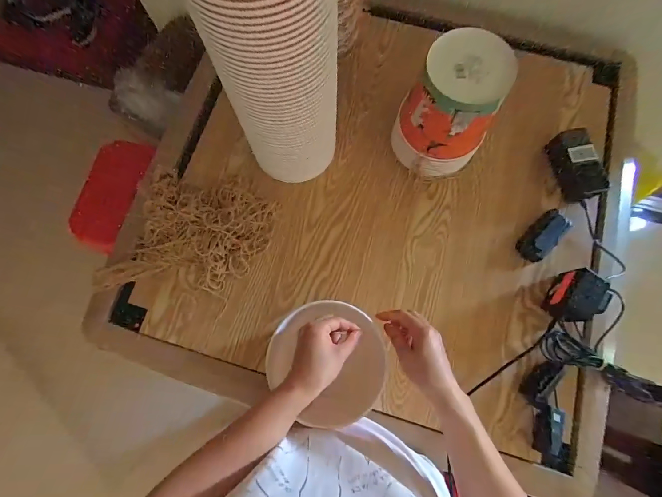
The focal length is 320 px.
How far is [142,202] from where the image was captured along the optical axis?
0.58m

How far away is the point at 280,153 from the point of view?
584 millimetres

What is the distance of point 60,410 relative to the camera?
1.910ft

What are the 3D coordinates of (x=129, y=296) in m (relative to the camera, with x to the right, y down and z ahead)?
(-0.365, 0.087, 0.580)

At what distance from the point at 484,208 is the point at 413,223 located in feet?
0.48

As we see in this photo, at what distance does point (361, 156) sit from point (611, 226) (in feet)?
1.65

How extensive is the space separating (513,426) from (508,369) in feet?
0.29

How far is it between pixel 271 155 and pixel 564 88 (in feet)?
2.12

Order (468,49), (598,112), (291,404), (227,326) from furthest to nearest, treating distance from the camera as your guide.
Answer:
(598,112), (227,326), (468,49), (291,404)

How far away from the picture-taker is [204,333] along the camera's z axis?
1.862ft

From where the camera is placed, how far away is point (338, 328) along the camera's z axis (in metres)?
0.43

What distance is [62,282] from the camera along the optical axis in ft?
1.92

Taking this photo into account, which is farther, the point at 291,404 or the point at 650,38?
the point at 650,38

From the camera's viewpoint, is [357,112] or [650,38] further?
[650,38]

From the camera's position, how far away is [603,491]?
2.996ft

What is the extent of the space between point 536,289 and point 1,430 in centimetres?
93.2

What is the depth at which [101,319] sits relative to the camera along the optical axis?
0.59m

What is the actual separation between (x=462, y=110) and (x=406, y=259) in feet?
0.87

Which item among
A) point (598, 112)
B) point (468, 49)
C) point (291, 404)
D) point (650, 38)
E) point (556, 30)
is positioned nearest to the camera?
point (291, 404)

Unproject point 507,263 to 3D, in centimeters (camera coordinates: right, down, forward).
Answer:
(33.3, 2.9, 60.5)

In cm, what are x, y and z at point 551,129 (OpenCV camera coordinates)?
(46.2, -25.0, 67.2)

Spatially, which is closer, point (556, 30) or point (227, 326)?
point (227, 326)

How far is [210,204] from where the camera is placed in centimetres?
58.8
